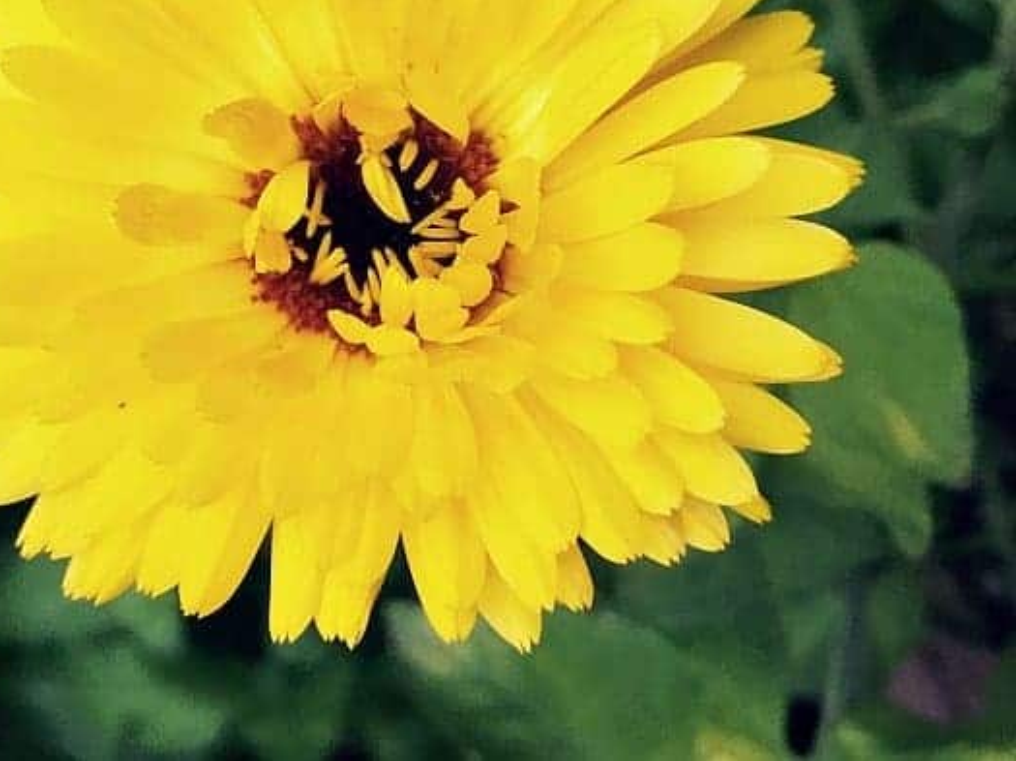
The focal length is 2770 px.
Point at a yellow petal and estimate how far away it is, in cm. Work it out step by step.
Pixel: (651, 119)
Opposite edges: (554, 173), (740, 68)
Apparent span = √((740 - 554)² + (173 - 68)²) = 214 px
Actual span ≈ 1.3 cm
Distance from the camera = focal length · actual span / apparent span = 2770 · 1.3 / 214 = 16.8 cm
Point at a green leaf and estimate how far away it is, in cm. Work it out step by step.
Pixel: (889, 388)
Opposite edges: (877, 244), (908, 550)
Apparent span = √((908 - 877)² + (550 - 244)²) = 308 px
Actual span ≈ 2.1 cm
Distance from the camera = focal length · actual span / apparent span = 2770 · 2.1 / 308 = 18.9 cm
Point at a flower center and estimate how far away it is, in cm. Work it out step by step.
Pixel: (384, 221)
Opposite edges: (256, 281), (494, 169)
Apparent span = √((494 - 256)² + (281 - 169)²) = 263 px
Actual span ≈ 1.7 cm
Distance from the camera = focal length · actual span / apparent span = 2770 · 1.7 / 263 = 17.9 cm
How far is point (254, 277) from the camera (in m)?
0.175
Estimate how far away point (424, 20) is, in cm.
16.9
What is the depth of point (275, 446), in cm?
16.5
